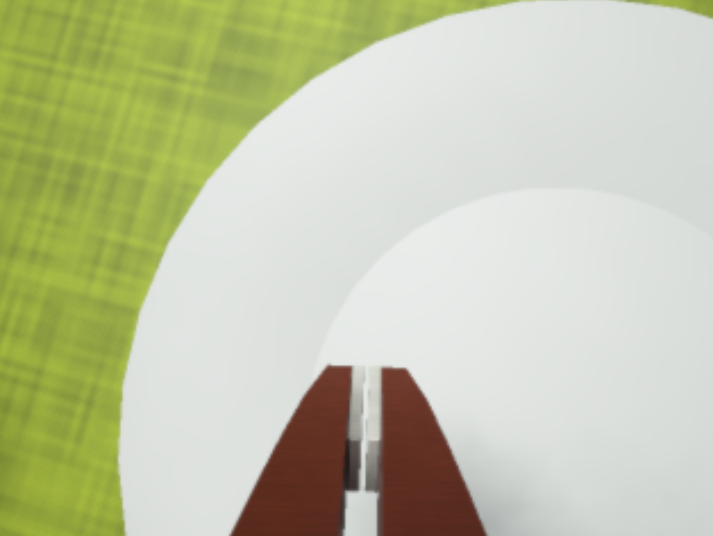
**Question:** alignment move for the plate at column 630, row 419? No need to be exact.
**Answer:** 8 centimeters right / 4 centimeters down

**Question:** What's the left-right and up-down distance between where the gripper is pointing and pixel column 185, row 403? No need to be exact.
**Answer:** 6 centimeters left / 4 centimeters down

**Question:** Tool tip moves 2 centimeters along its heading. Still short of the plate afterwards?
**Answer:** Yes

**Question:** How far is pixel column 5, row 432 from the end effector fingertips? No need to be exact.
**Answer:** Approximately 15 centimeters

